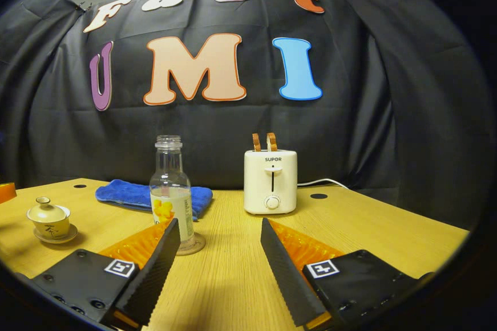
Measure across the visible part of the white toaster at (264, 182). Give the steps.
Actual size ≈ 11.7 cm
Edge pixels: (243, 182), (297, 182)
Apparent size = 297 − 243 = 54 px
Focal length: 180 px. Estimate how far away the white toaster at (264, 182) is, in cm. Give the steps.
Depth = focal length × actual size ÷ apparent size = 180 × 11.7 ÷ 54 = 39.0 cm
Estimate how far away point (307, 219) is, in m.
0.33
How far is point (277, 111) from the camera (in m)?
0.59
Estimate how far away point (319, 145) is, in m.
0.57
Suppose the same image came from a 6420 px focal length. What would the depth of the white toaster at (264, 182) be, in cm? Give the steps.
Depth = focal length × actual size ÷ apparent size = 6420 × 11.7 ÷ 54 = 1391.0 cm
